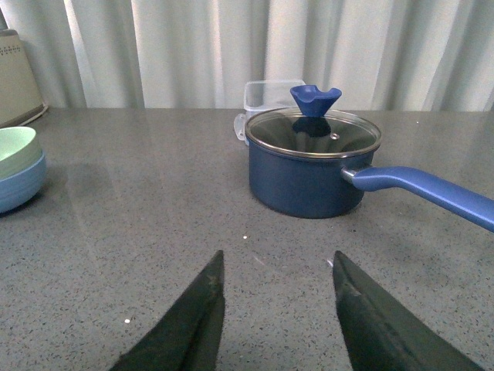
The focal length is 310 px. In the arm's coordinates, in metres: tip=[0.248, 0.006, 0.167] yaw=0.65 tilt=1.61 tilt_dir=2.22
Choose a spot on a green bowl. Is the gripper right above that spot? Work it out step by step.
Green bowl: pixel (21, 151)
Spot straight below the gripper: below the image
Error right in the image ≈ -0.276 m
Error up in the image ≈ 0.256 m
Image right, in the arm's axes = (cos(yaw), sin(yaw)) = (cos(0.65), sin(0.65)) = (0.796, 0.605)
Image up, in the arm's axes = (-sin(yaw), cos(yaw)) = (-0.605, 0.796)
Move = error right · image right + error up · image up = -0.276 · (0.796, 0.605) + 0.256 · (-0.605, 0.796) = (-0.375, 0.037) m
Goal = tip + move = (0.248, 0.006) + (-0.375, 0.037) = (-0.127, 0.043) m
Length of the move = √((-0.375)² + 0.037²) = 0.377 m
Lined up (within 0.02 m)? 0.377 ≥ 0.02, so no
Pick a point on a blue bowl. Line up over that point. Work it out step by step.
Blue bowl: pixel (21, 185)
Spot straight below the gripper: below the image
Error right in the image ≈ -0.280 m
Error up in the image ≈ 0.241 m
Image right, in the arm's axes = (cos(yaw), sin(yaw)) = (cos(0.65), sin(0.65)) = (0.796, 0.605)
Image up, in the arm's axes = (-sin(yaw), cos(yaw)) = (-0.605, 0.796)
Move = error right · image right + error up · image up = -0.280 · (0.796, 0.605) + 0.241 · (-0.605, 0.796) = (-0.369, 0.022) m
Goal = tip + move = (0.248, 0.006) + (-0.369, 0.022) = (-0.121, 0.028) m
Length of the move = √((-0.369)² + 0.022²) = 0.370 m
Lined up before moving (within 0.02 m)? 0.370 ≥ 0.02, so no
